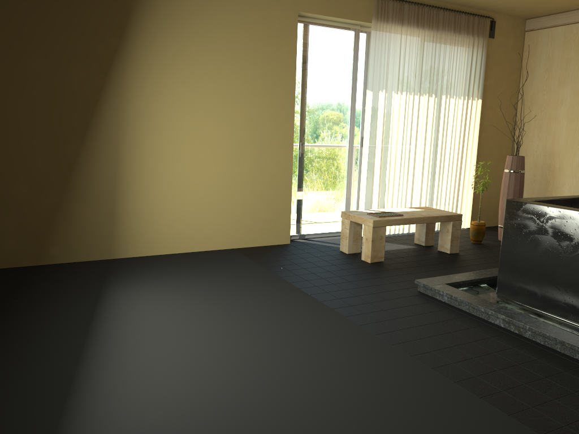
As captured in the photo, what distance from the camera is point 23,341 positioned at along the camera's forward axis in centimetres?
272

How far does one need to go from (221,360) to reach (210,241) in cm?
233

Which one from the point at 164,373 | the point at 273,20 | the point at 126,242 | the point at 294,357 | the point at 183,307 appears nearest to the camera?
the point at 164,373

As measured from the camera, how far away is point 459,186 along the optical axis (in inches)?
244

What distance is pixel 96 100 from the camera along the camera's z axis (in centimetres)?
415

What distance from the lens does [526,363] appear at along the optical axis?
266 cm

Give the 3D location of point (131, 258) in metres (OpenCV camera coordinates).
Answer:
(-1.40, 0.44, 4.45)

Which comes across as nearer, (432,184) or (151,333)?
(151,333)

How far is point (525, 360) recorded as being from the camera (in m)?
2.70

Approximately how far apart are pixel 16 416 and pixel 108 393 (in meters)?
0.36

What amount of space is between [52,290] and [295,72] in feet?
9.69

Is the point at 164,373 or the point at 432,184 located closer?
the point at 164,373

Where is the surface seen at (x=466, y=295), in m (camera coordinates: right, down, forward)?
(1.23, 0.60, 3.50)

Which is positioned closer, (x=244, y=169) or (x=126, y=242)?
(x=126, y=242)

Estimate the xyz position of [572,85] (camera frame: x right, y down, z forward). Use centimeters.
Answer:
(331, -145, 586)

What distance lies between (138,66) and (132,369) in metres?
2.75

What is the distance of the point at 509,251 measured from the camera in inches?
139

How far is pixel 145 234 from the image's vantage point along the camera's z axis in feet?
14.8

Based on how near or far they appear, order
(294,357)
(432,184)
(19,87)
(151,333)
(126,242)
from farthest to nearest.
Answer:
(432,184) → (126,242) → (19,87) → (151,333) → (294,357)

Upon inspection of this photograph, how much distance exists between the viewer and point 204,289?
3.68 m

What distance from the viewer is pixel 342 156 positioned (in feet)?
18.3

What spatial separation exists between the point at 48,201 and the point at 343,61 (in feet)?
10.6

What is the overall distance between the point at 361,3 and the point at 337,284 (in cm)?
303
